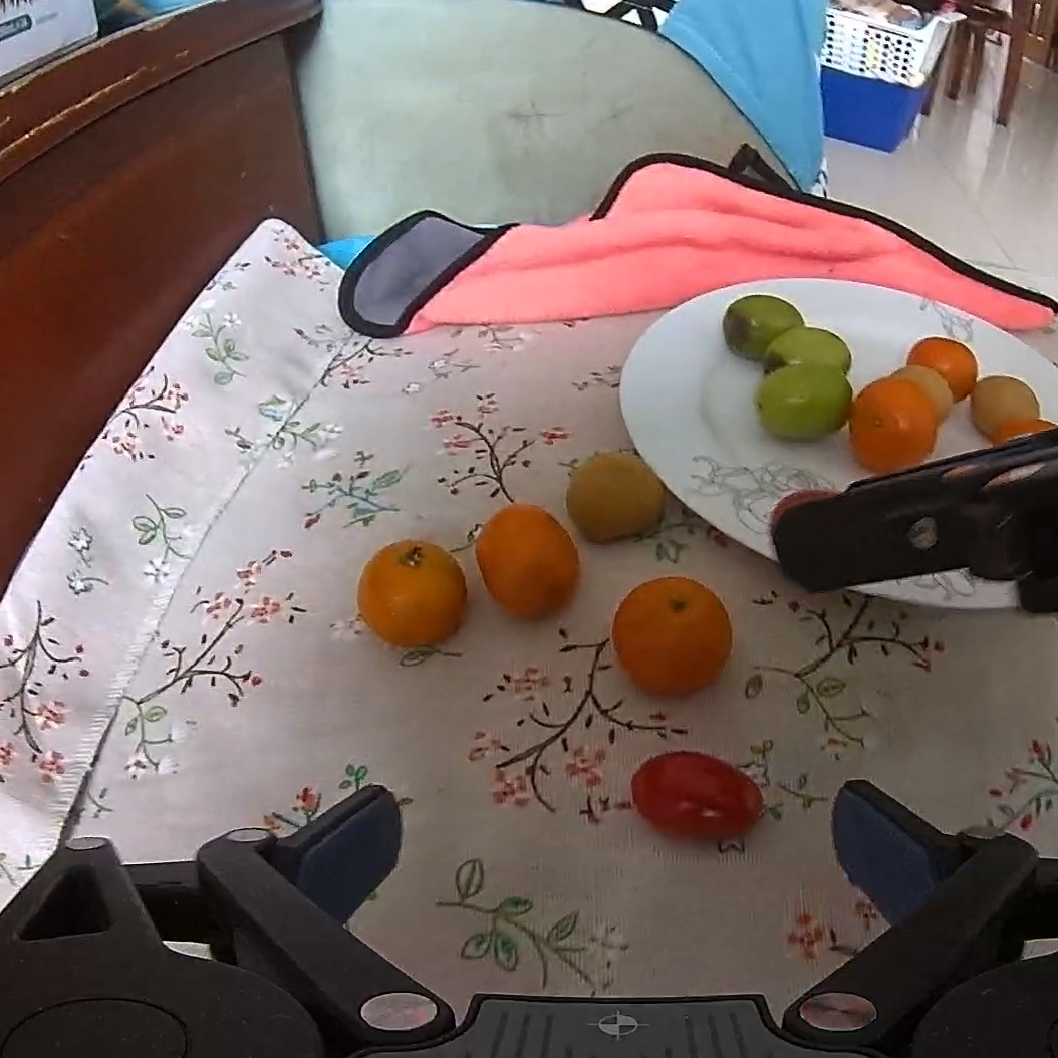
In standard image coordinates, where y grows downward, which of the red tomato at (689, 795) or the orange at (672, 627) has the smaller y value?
the orange
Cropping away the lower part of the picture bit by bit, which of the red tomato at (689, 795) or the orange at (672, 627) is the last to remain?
the orange
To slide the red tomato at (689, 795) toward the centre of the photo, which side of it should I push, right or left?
right
